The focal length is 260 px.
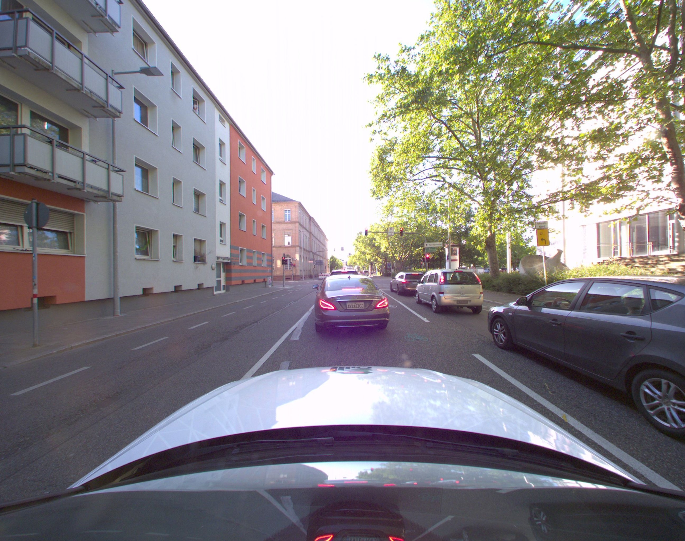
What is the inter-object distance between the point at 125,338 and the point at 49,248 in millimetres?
4093

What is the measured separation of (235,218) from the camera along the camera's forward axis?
19195 millimetres

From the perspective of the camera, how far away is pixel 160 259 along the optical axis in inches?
452

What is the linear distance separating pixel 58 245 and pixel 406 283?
48.1ft

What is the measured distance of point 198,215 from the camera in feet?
47.4

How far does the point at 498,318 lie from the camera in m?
5.15

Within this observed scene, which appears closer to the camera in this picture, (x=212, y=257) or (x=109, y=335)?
(x=109, y=335)

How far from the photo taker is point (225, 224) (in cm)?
1775

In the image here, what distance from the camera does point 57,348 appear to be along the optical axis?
5.54m

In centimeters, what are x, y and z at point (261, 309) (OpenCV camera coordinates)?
(-367, 171, 1094)

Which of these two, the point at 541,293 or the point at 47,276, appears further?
the point at 47,276

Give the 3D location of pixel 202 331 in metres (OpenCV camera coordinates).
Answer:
(-3.95, 1.69, 6.97)

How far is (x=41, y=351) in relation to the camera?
5367 mm

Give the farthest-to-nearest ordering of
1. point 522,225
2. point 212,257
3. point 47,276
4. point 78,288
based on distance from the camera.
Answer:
point 522,225 > point 212,257 > point 78,288 > point 47,276

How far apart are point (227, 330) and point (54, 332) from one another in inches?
177

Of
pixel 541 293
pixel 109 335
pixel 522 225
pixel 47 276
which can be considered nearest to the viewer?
pixel 541 293

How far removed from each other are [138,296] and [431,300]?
39.0 feet

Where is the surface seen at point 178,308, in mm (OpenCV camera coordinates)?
(-7321, 1688, 11139)

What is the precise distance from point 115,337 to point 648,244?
30768 mm

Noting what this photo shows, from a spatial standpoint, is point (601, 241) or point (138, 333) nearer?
point (138, 333)

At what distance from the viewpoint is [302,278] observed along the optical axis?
47001 mm

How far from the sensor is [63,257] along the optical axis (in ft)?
24.9

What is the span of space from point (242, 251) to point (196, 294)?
23.4 ft
